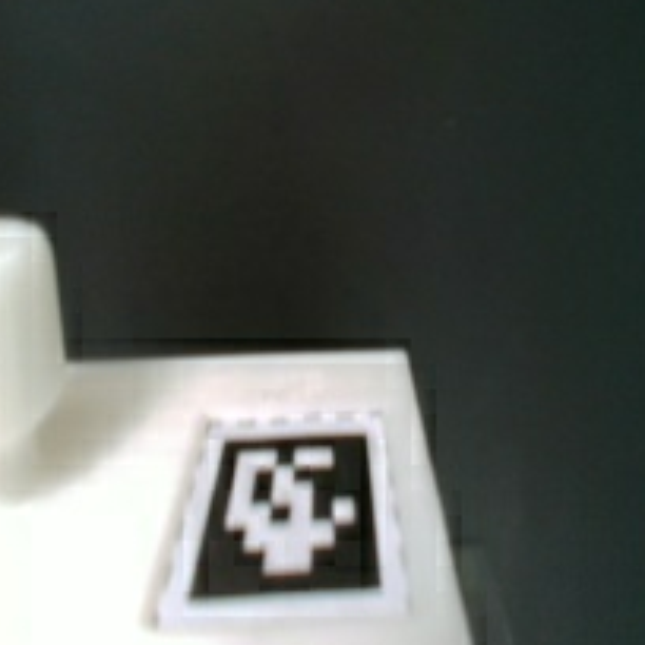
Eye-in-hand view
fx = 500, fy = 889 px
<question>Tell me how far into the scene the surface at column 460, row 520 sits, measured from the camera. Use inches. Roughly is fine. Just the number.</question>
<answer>6</answer>
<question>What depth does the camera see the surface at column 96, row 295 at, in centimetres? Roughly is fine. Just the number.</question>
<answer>14</answer>
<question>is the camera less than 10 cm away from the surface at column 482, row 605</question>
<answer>No</answer>
